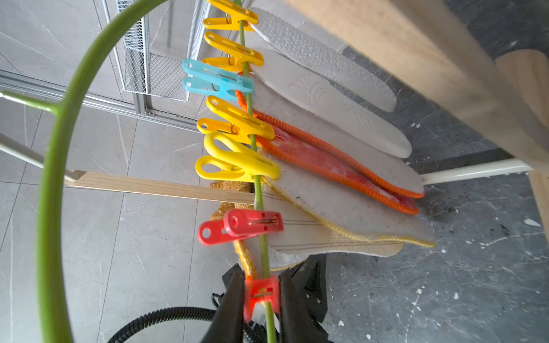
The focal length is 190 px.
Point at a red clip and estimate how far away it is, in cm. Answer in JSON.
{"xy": [243, 224], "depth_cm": 11.2}
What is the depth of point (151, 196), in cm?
70.1
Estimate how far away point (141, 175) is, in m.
0.70
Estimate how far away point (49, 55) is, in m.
0.50
